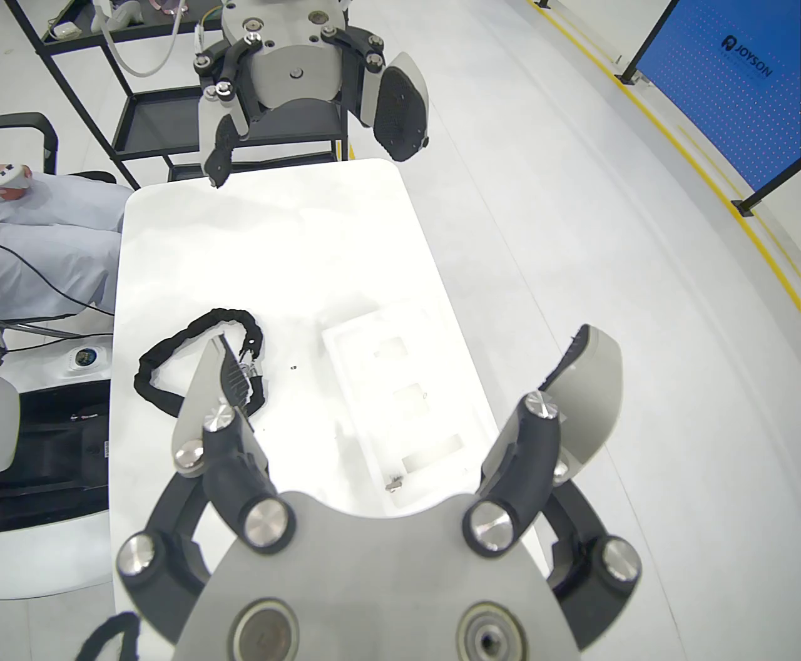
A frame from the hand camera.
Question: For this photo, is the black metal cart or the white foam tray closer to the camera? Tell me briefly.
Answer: The closer one is the white foam tray.

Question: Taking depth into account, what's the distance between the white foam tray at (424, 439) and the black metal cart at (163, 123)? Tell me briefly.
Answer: About 133.0 cm.

